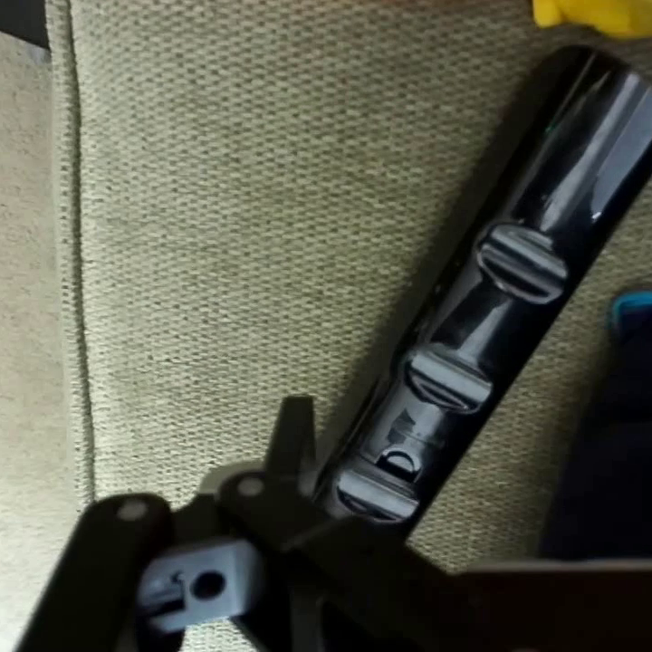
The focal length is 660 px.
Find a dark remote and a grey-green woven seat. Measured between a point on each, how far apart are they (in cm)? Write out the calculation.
Dark remote: pixel (484, 318), depth ≈ 21.5 cm
Grey-green woven seat: pixel (194, 225), depth ≈ 23.0 cm
Gap across the image ≈ 10.3 cm
Depth gap = 23.0 - 21.5 = 1.5 cm
Distance = √(gap across the image² + depth gap²) = √(10.3² + 1.5²) = 10.4 cm
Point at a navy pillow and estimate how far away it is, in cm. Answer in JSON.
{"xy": [621, 453], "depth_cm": 20.7}
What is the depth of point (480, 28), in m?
0.20
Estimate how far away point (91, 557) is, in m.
0.10
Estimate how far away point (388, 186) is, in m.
0.22
